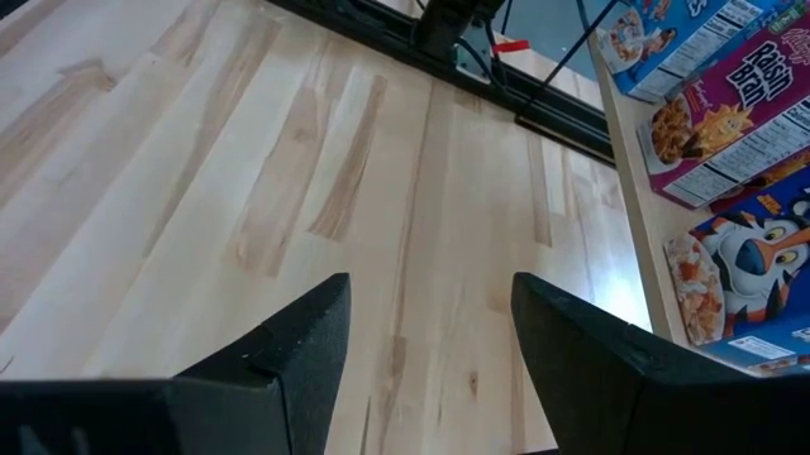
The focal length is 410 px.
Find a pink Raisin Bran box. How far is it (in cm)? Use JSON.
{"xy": [729, 128], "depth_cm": 26.2}
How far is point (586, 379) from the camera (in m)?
0.071
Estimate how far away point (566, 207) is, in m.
0.496
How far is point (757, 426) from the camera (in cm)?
4.1
